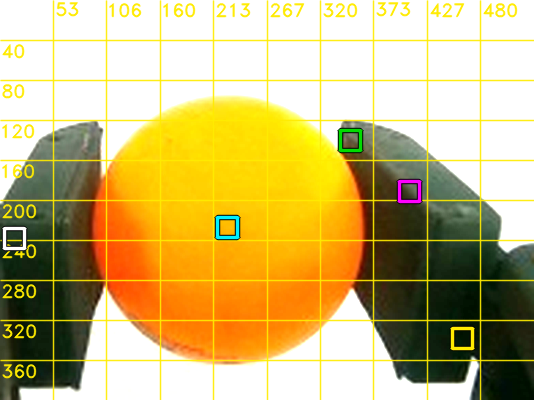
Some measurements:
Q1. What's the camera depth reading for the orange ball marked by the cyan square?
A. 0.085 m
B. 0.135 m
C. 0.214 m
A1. A. 0.085 m

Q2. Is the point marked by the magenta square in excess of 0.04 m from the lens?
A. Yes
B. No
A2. A. Yes

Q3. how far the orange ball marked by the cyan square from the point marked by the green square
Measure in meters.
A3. 0.031 m

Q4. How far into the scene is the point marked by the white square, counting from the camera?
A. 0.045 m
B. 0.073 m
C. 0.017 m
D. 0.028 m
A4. B. 0.073 m

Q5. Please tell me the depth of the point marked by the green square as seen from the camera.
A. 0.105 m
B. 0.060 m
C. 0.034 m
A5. A. 0.105 m

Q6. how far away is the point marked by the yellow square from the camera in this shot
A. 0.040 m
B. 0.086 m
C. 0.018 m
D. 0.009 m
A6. B. 0.086 m

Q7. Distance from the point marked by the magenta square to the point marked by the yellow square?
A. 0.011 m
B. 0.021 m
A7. B. 0.021 m

